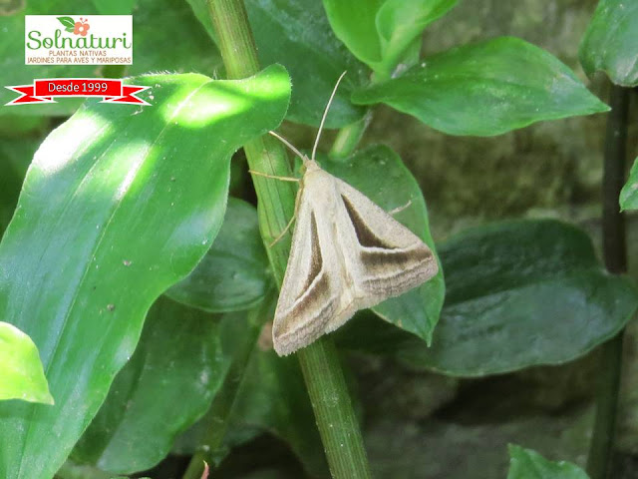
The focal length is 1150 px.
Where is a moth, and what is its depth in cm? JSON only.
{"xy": [341, 257], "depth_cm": 17.2}
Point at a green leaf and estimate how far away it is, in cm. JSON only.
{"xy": [485, 89], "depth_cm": 16.9}
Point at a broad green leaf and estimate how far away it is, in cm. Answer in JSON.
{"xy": [513, 302], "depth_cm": 20.9}
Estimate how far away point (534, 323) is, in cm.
20.7
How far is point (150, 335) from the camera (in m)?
0.20
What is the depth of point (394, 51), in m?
0.18
